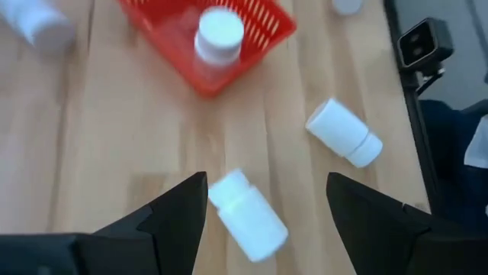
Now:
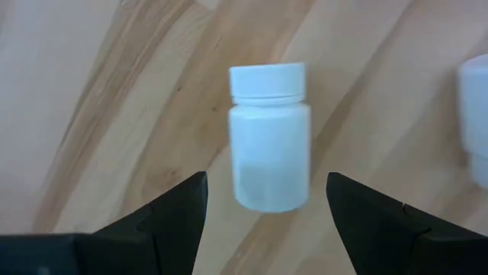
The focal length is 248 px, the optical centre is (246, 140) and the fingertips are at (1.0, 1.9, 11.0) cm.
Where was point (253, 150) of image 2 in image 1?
[242, 223]
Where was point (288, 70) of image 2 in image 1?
[234, 175]
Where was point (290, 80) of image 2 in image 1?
[237, 178]
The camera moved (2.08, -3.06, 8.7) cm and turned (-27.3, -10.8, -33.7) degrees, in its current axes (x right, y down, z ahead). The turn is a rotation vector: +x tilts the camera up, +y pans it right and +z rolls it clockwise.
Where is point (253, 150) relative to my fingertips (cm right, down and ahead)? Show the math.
Match in image 1: (242, 223)
Lens distortion: small
With the camera's turn undone = (242, 223) rotated by (27.3, 10.8, 33.7) degrees = (276, 106)
Disparity in y = 106 - 150 = -44 px
Pixels from centre = 106 - 140 = -34 px
Depth = (focal length * move down - pixels from centre * move ahead) / disparity = (248 * (-3.06) - (-34) * 8.7) / (-44) = (-758.88 - (-295.8)) / (-44) = -463.08 / (-44) = 10.5 cm
Right of the camera = (x - centre x) * depth / focal length = (253 - 246) * 10.5 / 248 = 0.3 cm
Down from the camera = (y - centre y) * depth / focal length = (150 - 140) * 10.5 / 248 = 0.4 cm
From the fingertips = (right, down, depth) - fingertips = (0.3, 0.4, 10.5) - (1.0, 1.9, 11.0) = (-0.7, -1.5, -0.5) cm
Between the fingers? maybe
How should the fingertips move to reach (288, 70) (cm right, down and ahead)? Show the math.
Match in image 1: (234, 175)
Lens distortion: small
With the camera's turn undone = (234, 175) rotated by (27.3, 10.8, 33.7) degrees = (297, 61)
Disparity in x = 297 - 288 = 9 px, too small to triangulate
Depth by eye: about 10.6 cm
Right of the camera = (x - centre x) * depth / focal length = (288 - 246) * 10.6 / 248 = 1.8 cm
Down from the camera = (y - centre y) * depth / focal length = (70 - 140) * 10.6 / 248 = -3.0 cm
From the fingertips = (right, down, depth) - fingertips = (1.8, -3.0, 10.6) - (1.0, 1.9, 11.0) = (0.8, -4.9, -0.4) cm
Between the fingers? no
